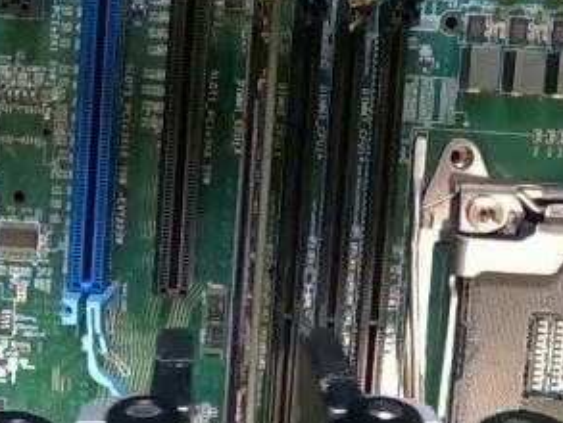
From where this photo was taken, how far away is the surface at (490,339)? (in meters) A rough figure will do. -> 0.19
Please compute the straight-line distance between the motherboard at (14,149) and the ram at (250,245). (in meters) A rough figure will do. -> 0.06
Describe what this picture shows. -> It is a close-up view of a computer circuit board with long slots, upright modules and a metal-framed processor socket, with dark gripper parts at the bottom edge.
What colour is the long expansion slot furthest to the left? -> The leftmost long slot is blue.
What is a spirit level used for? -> A spirit level is used to check whether a surface is perfectly horizontal or vertical.
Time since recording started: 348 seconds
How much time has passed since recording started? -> 348 seconds
